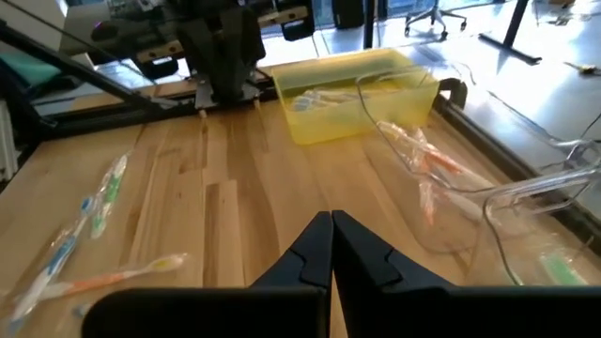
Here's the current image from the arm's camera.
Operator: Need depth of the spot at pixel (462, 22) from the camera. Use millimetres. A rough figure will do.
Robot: ~3331 mm
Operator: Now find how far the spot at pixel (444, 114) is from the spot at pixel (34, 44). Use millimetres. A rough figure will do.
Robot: ~674 mm
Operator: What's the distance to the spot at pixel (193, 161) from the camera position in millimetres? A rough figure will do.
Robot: ~483 mm
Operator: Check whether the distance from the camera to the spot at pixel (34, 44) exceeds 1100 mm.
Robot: no
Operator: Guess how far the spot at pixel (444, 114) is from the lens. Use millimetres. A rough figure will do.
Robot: ~520 mm
